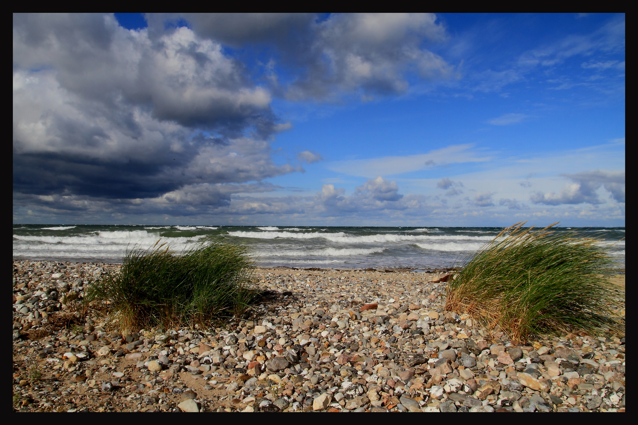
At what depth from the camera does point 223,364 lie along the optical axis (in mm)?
3979

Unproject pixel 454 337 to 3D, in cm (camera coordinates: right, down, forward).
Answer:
(188, 174, 439)

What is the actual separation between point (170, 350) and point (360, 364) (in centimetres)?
253

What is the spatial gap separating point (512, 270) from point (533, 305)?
2.25 feet

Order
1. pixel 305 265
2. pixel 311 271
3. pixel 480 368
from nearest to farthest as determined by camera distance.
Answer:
pixel 480 368
pixel 311 271
pixel 305 265

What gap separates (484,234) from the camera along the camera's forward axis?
44625 millimetres

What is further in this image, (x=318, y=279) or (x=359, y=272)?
(x=359, y=272)

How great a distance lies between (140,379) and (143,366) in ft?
0.92

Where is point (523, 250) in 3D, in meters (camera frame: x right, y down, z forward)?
(3.26, 0.61, 5.03)

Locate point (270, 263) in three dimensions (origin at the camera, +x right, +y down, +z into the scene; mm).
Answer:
(-2470, 2632, 16156)

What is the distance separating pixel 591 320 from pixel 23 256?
23.9m

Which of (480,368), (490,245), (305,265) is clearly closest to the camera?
(480,368)

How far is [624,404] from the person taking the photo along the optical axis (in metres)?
3.09

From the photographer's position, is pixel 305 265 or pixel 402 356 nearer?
pixel 402 356

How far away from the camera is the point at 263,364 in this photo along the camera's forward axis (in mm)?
3922

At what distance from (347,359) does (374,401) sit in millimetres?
807

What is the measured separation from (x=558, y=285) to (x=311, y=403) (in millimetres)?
3687

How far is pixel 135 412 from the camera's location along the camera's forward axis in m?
3.09

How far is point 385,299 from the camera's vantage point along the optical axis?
670 cm

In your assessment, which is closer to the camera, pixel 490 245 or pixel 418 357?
pixel 418 357

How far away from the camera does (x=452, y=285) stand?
5414mm

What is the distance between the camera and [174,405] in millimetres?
3172

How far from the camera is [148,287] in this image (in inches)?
193
